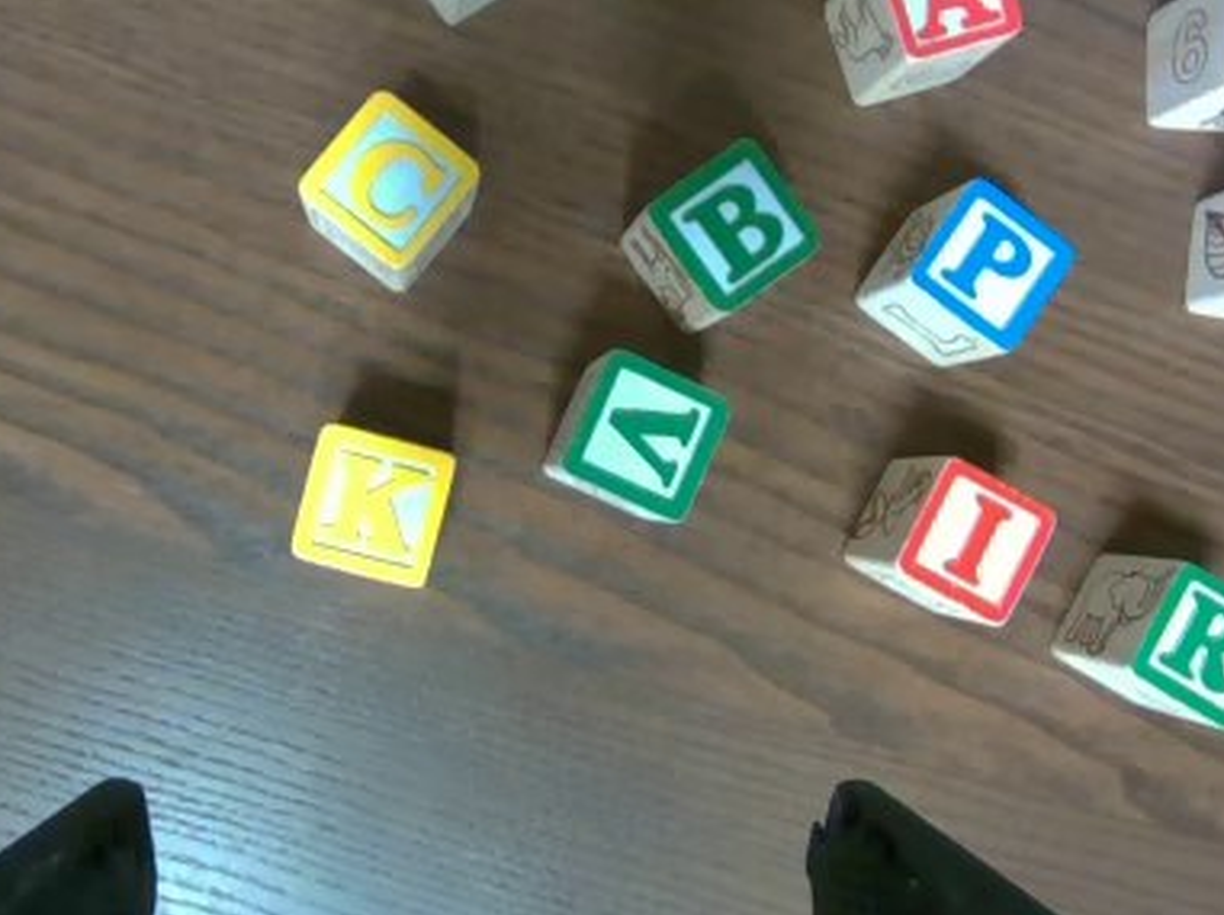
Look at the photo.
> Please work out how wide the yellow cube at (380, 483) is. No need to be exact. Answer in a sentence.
The yellow cube at (380, 483) measures 1 in across.
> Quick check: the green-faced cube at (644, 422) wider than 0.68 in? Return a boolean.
True
